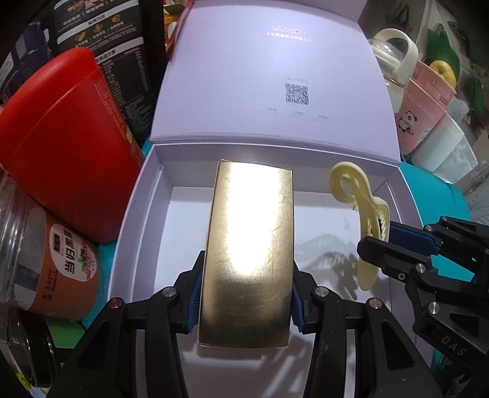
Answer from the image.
Q1. How wide is the gold box at (x=248, y=267), so I know how far to open the claw?
A. 1.7 in
B. 1.0 in
A1. A

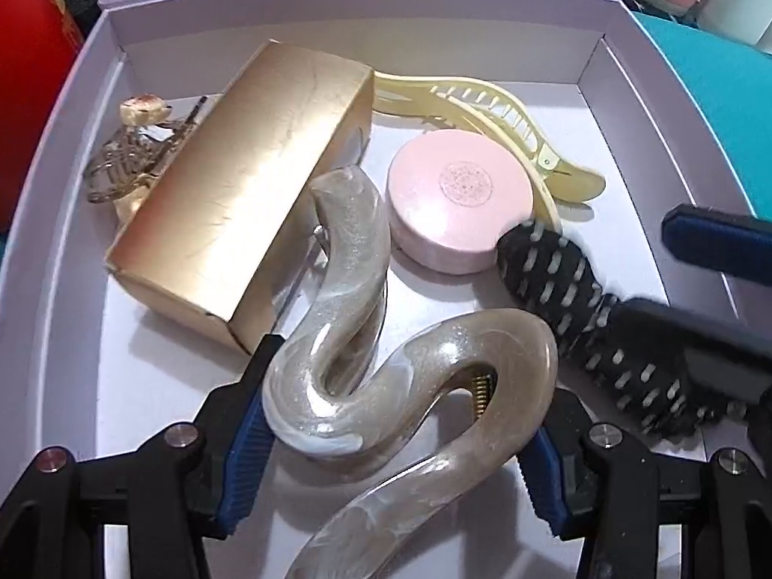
Q2. How wide is the pink round compact at (x=458, y=191), so I know how far to open the claw?
A. 0.2 in
B. 0.4 in
C. 0.8 in
D. 1.7 in
A2. D

